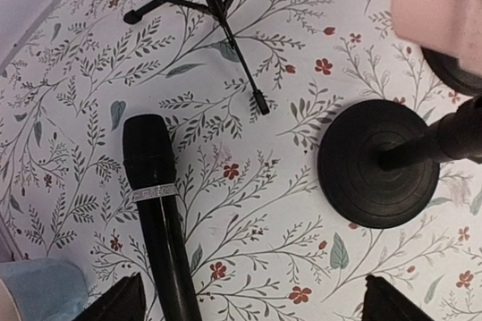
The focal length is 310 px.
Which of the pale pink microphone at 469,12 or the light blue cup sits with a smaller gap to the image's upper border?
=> The pale pink microphone
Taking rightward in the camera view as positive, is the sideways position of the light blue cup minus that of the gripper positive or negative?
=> Negative
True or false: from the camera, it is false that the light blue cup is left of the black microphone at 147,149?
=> False
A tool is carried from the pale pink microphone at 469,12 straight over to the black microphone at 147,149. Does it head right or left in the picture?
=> Left
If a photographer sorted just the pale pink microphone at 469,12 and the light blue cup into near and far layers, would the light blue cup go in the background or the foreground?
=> The background
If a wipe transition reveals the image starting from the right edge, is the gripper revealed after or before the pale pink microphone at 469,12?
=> After
